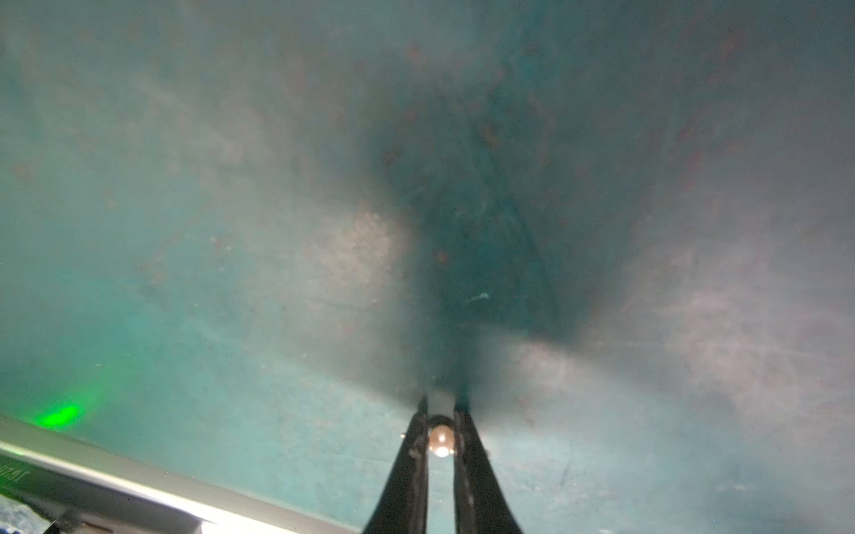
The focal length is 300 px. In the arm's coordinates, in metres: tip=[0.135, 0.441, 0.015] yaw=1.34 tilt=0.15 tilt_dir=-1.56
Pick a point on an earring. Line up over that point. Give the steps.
Earring: pixel (439, 439)
Spot straight below the gripper: (433, 433)
Offset right in the picture: about 0.002 m
Offset up in the picture: about 0.001 m
Picture right, in the arm's axes = (cos(yaw), sin(yaw)) = (cos(1.34), sin(1.34)) = (0.229, 0.973)
Picture up, in the arm's axes = (-sin(yaw), cos(yaw)) = (-0.973, 0.229)
Move = offset right * picture right + offset up * picture up = 0.002 * (0.229, 0.973) + 0.001 * (-0.973, 0.229) = (-0.001, 0.002) m
Target = tip + move = (0.135, 0.441) + (-0.001, 0.002) = (0.134, 0.443) m
Length of the move = sqrt((-0.001)^2 + 0.002^2) = 0.002 m
Lined up before moving (within 0.02 m)? 0.002 < 0.02, so yes
